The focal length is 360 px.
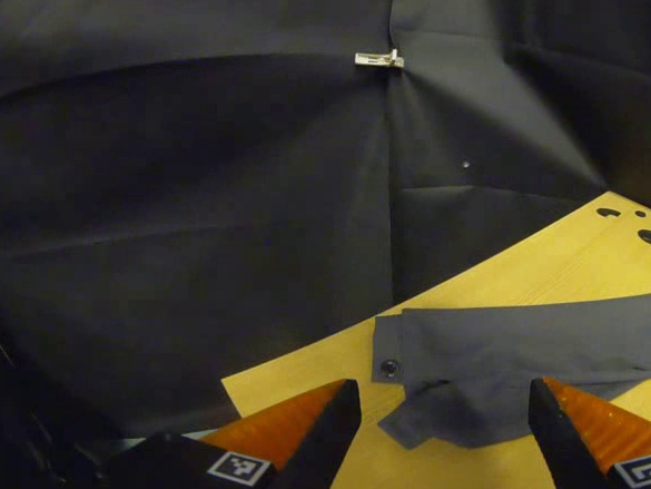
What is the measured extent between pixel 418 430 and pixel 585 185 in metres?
0.614

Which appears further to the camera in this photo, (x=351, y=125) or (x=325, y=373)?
(x=351, y=125)

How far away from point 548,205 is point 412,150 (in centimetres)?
30.9

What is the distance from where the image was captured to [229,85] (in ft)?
1.635

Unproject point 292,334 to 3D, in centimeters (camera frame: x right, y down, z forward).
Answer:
(-7.7, 20.7, 71.7)

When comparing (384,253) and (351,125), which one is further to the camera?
(384,253)

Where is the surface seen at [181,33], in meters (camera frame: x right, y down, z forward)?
(-0.262, -0.350, 0.437)

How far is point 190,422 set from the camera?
719 mm

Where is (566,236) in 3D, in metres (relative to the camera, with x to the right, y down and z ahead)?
(0.338, -0.010, 0.419)

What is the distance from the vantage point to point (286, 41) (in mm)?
486

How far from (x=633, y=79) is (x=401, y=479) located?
0.663m

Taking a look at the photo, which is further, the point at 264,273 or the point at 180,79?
the point at 264,273

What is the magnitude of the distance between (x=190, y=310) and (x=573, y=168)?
0.787m

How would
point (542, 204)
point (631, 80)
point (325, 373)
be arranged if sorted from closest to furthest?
point (325, 373) < point (631, 80) < point (542, 204)

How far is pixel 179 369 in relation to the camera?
66.1cm

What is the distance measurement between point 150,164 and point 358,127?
36.1 cm

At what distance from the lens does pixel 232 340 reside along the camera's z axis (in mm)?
681

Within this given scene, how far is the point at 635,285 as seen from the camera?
300 mm

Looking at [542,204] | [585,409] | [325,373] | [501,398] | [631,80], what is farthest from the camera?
[542,204]

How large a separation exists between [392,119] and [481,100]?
171 mm

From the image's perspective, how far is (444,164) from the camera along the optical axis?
627 mm

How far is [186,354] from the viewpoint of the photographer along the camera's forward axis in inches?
25.80

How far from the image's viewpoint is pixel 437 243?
27.25 inches
